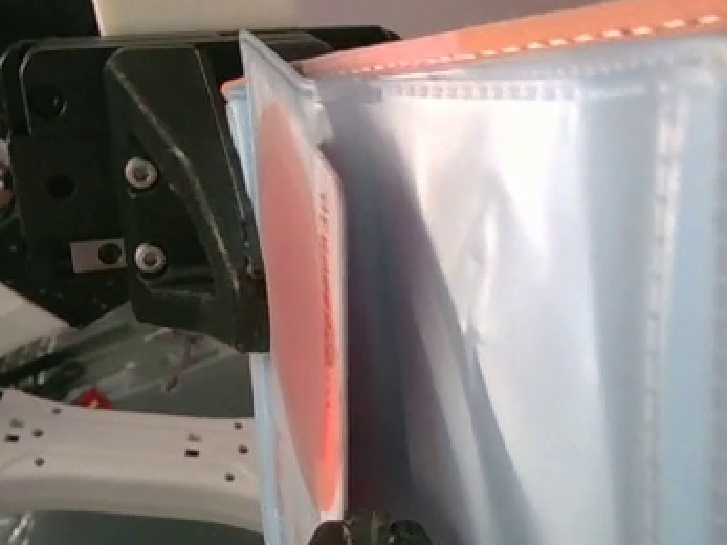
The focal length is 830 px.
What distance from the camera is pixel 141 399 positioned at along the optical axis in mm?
845

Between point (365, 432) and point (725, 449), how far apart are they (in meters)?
0.06

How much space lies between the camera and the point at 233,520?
47.8cm

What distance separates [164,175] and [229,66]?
34mm

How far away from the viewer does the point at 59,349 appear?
97.5cm

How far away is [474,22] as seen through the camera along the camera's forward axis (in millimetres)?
624

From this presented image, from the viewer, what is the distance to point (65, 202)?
0.665 feet

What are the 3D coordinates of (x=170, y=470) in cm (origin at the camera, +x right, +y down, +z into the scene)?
(-11.0, 11.3, 46.9)

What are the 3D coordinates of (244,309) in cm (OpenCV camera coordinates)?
(-2.1, 0.6, 14.2)

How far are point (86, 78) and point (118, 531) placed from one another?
639 mm

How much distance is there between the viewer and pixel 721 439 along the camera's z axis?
5.8 centimetres

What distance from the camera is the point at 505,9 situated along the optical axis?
24.25 inches

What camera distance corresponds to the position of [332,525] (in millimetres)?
88

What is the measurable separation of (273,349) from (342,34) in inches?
4.13

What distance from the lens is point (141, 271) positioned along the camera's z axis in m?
0.19

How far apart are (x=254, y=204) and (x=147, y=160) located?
0.155 feet

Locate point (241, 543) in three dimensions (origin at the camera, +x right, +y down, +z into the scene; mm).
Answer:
(-98, 218, 662)
